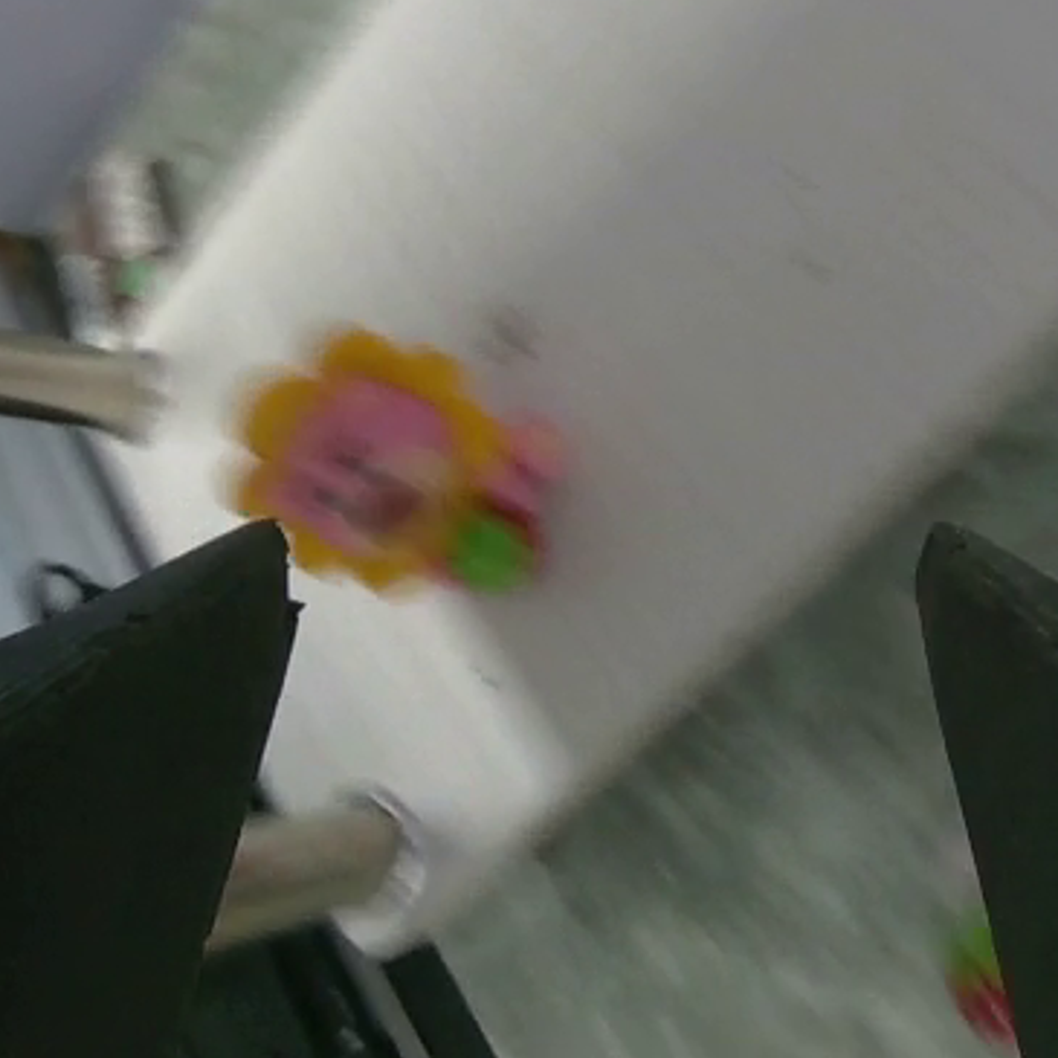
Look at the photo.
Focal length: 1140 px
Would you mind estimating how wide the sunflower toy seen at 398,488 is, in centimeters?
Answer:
approx. 6.5 cm
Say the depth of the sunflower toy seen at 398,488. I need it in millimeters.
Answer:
approx. 232 mm
